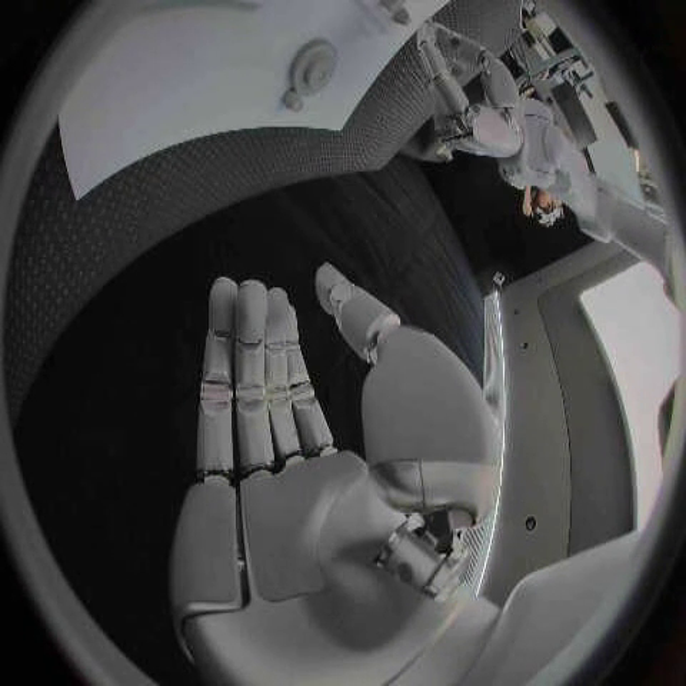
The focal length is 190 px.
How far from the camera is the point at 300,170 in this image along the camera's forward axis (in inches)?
12.85

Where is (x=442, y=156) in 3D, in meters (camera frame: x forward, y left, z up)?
(1.297, -0.965, 1.366)

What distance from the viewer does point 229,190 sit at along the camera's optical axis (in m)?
0.22

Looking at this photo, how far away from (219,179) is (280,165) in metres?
0.12

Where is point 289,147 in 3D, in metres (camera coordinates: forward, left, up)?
(0.244, 0.077, 0.250)

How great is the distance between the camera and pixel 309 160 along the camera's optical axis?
0.32 m

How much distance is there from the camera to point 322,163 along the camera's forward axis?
14.14 inches

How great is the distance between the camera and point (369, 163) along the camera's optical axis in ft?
1.77

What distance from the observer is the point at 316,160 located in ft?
1.09

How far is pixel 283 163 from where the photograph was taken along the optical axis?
26.9 centimetres

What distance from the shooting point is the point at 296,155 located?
273 millimetres

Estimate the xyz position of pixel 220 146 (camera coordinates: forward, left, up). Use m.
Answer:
(0.151, 0.133, 0.179)

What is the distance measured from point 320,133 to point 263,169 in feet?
0.38

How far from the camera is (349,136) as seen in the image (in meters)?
0.33
